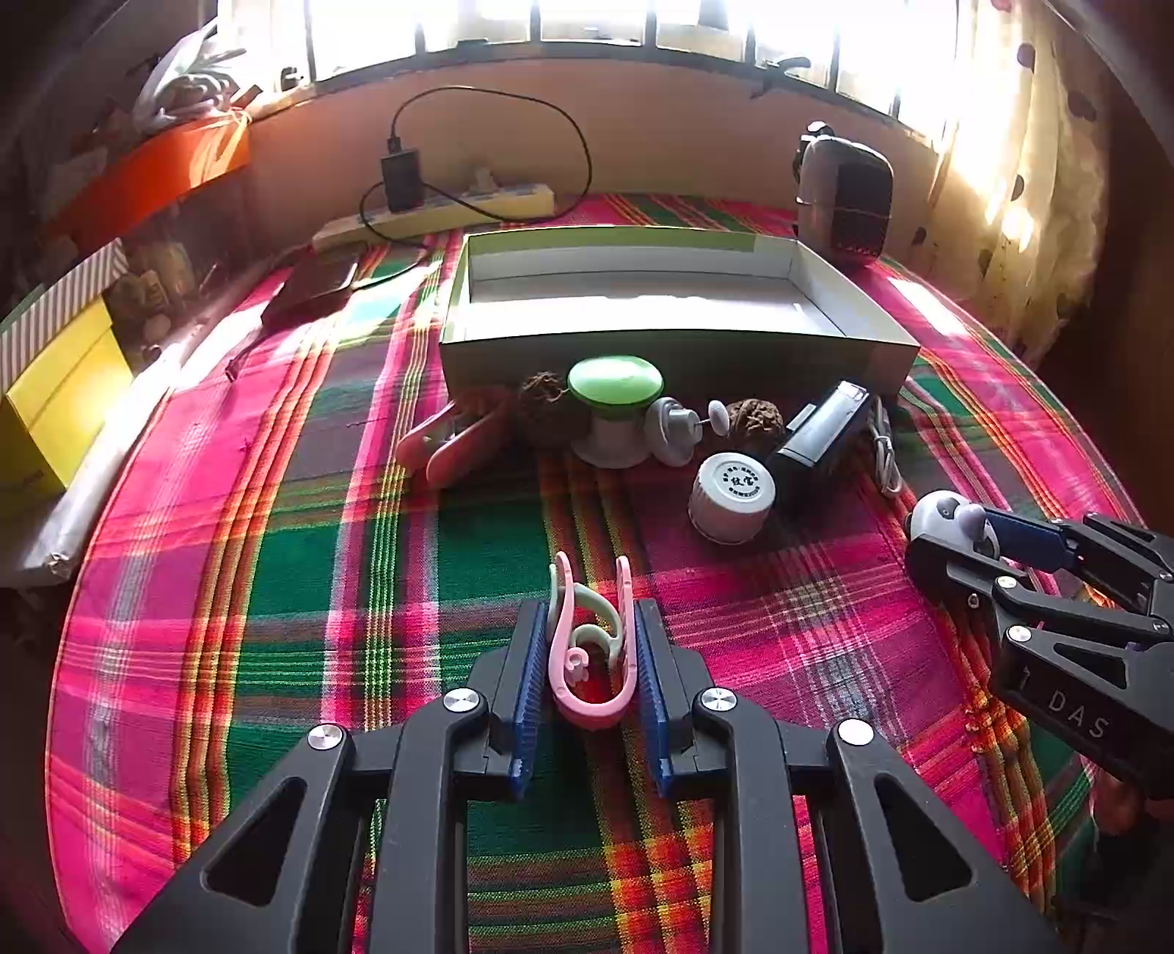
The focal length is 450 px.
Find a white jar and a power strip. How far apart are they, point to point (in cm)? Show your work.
White jar: pixel (731, 497), depth ≈ 13.7 cm
Power strip: pixel (439, 213), depth ≈ 37.1 cm
Gap across the image ≈ 34.3 cm
Depth gap = 37.1 − 13.7 = 23.4 cm
Straight-line distance = √(gap across the image² + depth gap²) = √(34.3² + 23.4²) = 41.5 cm
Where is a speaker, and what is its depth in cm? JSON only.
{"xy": [843, 197], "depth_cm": 29.4}
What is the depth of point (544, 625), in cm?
10.9
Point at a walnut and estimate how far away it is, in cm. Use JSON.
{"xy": [756, 420], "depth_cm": 15.4}
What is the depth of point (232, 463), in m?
0.17
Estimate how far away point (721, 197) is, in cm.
50.9
